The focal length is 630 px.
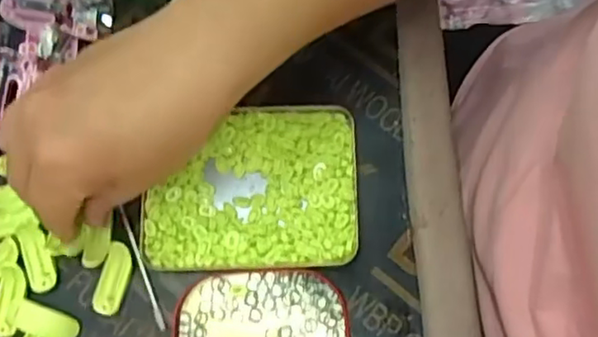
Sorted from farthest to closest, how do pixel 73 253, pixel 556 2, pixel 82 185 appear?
pixel 556 2 > pixel 73 253 > pixel 82 185

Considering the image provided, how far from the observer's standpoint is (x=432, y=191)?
14.66 inches

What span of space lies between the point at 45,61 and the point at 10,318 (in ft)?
0.510

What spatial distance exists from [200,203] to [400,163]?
0.125 meters

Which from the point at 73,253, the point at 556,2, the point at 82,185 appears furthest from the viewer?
the point at 556,2

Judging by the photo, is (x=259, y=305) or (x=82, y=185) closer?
(x=82, y=185)

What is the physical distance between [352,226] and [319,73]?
0.333 ft

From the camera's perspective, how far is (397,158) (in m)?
0.387

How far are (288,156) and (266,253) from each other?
60 mm

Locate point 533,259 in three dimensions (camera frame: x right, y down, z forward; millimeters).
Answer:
(127, 49, 337)

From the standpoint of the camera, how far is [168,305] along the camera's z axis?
376mm

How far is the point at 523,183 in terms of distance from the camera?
1.170 feet

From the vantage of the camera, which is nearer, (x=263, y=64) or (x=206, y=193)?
(x=263, y=64)

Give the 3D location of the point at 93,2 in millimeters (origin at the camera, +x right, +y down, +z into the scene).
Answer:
(-130, -106, 398)

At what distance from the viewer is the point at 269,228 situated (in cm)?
36.8

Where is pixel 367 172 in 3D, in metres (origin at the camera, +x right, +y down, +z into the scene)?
(0.042, 0.002, 0.385)

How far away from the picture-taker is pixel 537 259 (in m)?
0.335

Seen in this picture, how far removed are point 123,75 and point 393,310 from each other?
0.200 metres

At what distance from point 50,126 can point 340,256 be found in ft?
0.563

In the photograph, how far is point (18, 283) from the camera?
365mm

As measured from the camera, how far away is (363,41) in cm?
40.6

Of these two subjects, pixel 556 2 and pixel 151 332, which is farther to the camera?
pixel 556 2

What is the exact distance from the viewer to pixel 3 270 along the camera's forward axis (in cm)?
36.6
